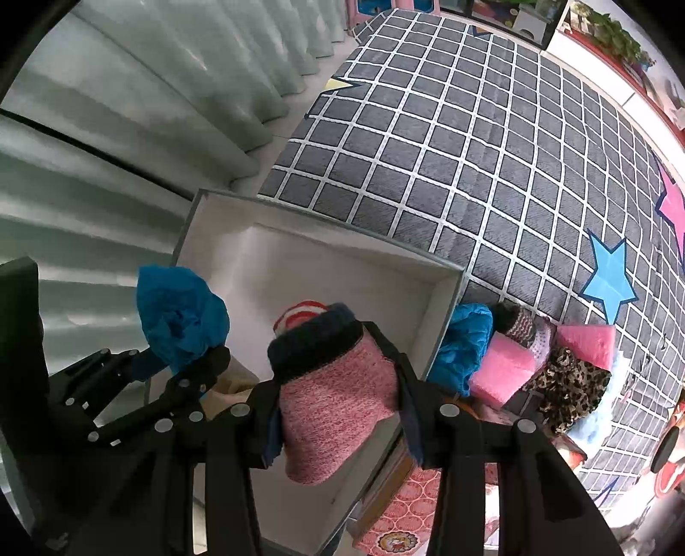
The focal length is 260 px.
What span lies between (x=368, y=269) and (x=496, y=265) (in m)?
0.133

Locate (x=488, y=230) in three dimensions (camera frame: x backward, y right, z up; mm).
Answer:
(-240, 149, 64)

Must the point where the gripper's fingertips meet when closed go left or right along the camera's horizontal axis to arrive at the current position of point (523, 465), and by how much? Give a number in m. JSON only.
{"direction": "right", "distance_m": 0.047}

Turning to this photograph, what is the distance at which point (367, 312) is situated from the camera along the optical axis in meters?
0.250

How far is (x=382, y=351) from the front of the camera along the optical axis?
0.106m

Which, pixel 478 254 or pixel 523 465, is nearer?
pixel 523 465

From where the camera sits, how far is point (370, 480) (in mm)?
151

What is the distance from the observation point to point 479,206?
9.52 inches

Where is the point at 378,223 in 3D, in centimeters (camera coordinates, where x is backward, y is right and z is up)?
(-25.8, 3.4, 6.9)

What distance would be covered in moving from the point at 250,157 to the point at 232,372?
932 mm

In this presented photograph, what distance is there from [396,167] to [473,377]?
22.2 centimetres

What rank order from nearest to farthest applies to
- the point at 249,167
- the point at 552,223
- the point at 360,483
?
the point at 360,483, the point at 552,223, the point at 249,167

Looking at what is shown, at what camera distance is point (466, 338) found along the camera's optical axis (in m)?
0.185

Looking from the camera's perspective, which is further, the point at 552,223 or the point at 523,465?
the point at 552,223

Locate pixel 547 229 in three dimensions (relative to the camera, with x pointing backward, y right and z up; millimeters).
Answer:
(-227, 229, 70)

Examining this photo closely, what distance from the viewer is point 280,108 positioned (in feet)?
2.792

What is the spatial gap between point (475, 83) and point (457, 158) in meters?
0.144

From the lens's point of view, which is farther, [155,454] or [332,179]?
[332,179]

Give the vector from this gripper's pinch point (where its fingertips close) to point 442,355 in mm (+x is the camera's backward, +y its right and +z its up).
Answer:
(-69, 78, -15)

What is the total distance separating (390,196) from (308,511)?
0.373 metres

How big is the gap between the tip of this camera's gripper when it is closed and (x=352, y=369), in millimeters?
36

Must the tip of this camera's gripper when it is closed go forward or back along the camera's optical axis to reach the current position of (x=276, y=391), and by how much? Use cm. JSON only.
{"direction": "back", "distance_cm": 4.2}

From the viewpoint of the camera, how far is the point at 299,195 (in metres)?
0.272

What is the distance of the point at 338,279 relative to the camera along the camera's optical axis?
0.254 meters

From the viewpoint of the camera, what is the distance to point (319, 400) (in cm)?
8.6

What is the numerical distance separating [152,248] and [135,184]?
23.1 cm

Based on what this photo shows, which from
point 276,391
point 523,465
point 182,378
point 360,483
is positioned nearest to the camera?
point 523,465
